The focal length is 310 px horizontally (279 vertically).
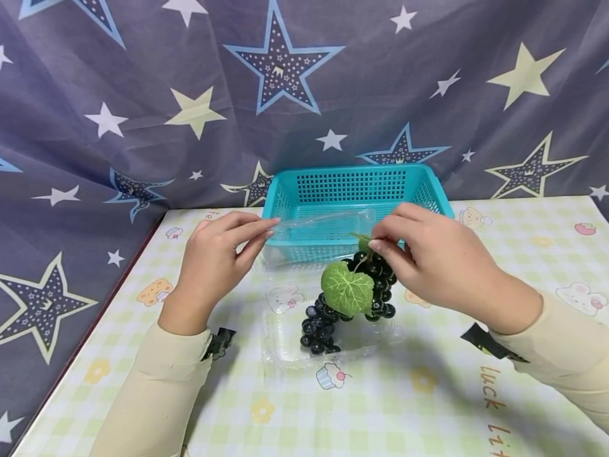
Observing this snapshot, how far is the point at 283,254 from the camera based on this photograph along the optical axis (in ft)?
2.035

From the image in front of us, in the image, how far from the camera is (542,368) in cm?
26.8

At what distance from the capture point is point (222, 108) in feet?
1.961

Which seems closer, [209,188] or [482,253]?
[482,253]

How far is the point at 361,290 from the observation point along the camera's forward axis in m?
0.362

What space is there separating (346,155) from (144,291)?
52.5 cm

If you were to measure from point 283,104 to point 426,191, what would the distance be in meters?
0.361

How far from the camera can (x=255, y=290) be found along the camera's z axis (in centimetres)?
59.3

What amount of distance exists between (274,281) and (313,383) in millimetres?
217

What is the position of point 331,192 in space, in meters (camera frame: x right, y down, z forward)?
(0.068, -0.099, 0.756)

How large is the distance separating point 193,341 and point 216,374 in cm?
16.4

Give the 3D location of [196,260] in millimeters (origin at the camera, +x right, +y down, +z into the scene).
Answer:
(-131, 44, 379)

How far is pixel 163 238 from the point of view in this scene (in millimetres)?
731

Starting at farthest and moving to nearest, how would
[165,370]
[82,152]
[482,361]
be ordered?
[82,152] → [482,361] → [165,370]

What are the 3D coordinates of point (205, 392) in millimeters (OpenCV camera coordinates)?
(-148, 274, 469)

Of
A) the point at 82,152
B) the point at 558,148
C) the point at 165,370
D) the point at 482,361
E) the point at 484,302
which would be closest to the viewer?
the point at 484,302

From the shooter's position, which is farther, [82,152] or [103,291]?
[103,291]

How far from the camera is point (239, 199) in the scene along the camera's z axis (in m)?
0.817

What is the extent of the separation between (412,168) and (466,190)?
0.137 meters

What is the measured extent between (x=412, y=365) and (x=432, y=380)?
0.033 metres

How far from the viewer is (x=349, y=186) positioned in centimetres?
74.5

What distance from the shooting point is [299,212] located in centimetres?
75.6

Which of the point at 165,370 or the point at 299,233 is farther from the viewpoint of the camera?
the point at 299,233
